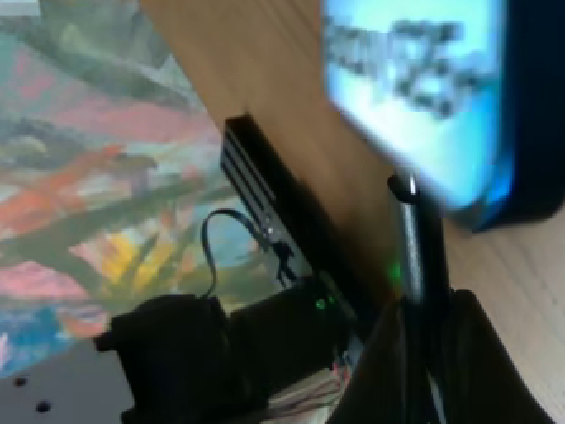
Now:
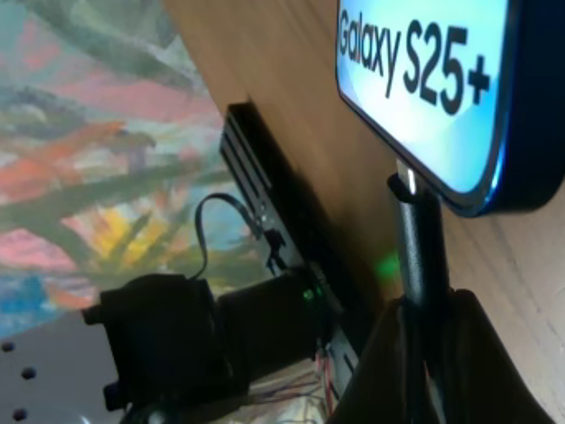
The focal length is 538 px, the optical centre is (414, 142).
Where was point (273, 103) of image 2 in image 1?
[270, 114]
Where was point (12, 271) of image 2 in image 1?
[24, 304]
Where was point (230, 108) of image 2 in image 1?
[228, 122]
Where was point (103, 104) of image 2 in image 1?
[101, 130]
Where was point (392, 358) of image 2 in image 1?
on the gripper
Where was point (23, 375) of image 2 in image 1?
[38, 408]
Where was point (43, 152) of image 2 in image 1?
[45, 182]
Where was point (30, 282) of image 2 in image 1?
[43, 314]
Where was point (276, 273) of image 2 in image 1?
[287, 284]
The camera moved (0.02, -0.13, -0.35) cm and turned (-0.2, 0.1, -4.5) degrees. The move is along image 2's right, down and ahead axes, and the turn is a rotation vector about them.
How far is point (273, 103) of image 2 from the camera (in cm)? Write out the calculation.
Same point in image 1: (270, 114)
Lens distortion: small
With the camera's turn undone = (270, 114) rotated by (0.2, -0.1, 4.5) degrees = (272, 101)
Shift in y = 101 - 103 = -2 px, too small to triangulate
Depth by eye: about 45.4 cm
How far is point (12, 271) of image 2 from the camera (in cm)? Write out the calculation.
Same point in image 1: (24, 304)
Lens distortion: small
With the camera's turn undone = (24, 304) rotated by (0.2, -0.1, 4.5) degrees = (11, 271)
Shift in x = 11 - 12 = -1 px, too small to triangulate
Depth by eye: about 97.4 cm
